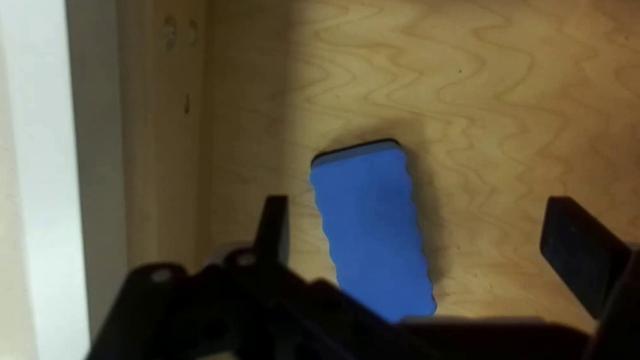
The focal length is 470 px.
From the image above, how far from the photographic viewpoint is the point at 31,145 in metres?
0.116

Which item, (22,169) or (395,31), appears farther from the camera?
(395,31)

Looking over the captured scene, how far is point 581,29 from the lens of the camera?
0.843 feet

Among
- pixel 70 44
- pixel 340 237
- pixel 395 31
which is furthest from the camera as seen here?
pixel 340 237

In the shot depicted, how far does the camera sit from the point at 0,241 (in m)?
0.308

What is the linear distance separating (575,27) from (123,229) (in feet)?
0.821

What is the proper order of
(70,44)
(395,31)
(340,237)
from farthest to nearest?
1. (340,237)
2. (395,31)
3. (70,44)

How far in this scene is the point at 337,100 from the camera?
27.4 centimetres

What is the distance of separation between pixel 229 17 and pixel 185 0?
69mm

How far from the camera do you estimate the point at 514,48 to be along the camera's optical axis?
0.261 meters

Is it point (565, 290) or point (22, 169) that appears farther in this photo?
point (565, 290)

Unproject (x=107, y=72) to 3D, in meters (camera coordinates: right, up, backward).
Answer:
(-0.057, 0.029, -0.127)

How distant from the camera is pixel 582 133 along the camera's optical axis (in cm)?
27.8

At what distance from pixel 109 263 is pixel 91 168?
0.108 ft

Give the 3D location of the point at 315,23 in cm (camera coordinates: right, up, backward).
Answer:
(-0.2, 8.7, -25.9)

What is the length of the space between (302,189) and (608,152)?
186 mm

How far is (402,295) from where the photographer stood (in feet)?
0.993

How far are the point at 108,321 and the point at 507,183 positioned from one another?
252 mm

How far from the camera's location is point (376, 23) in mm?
258

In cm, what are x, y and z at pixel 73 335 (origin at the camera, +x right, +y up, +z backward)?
(-7.1, -4.4, -13.8)

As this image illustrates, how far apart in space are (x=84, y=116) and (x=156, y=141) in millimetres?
48

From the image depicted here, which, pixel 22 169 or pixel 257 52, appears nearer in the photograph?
pixel 22 169

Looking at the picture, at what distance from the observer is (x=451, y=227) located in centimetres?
30.1
